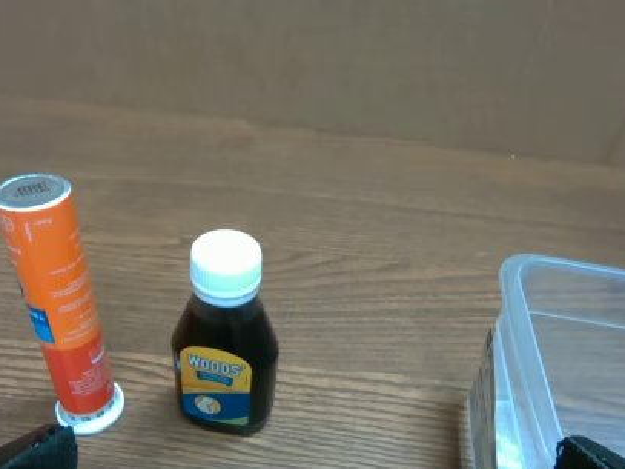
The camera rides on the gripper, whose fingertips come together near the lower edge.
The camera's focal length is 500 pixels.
Question: Give the horizontal offset in the image from the fingertips to the white cap @ column 224, row 248.
A. 3.6 centimeters right B. 3.6 centimeters left
Answer: B

Question: Guess how far the white cap @ column 224, row 248 is from the lens.
A. 6.2 centimeters B. 11.4 centimeters C. 20.8 centimeters
Answer: C

